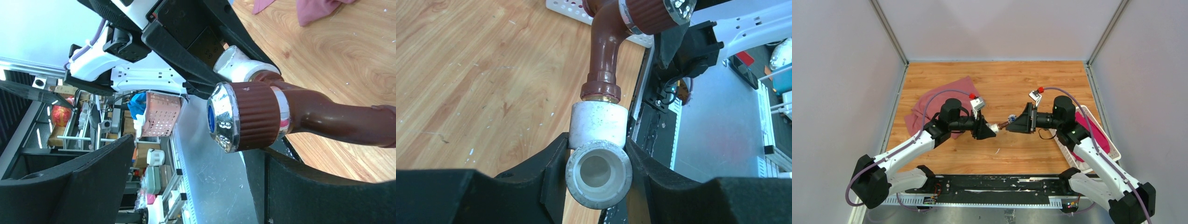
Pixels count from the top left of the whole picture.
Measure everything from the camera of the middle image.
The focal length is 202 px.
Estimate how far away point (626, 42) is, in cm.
47.7
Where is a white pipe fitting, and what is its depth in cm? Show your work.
Pixel: (599, 122)
Endpoints: (598, 101), (598, 208)
Size in the image = 208 - 101 = 107 px
True size ≈ 5.7 cm
Depth = focal length * true size / size in the image = 202 * 5.7 / 107 = 10.8 cm
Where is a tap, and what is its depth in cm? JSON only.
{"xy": [604, 51], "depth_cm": 13.5}
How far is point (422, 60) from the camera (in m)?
0.27
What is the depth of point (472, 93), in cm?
28.3
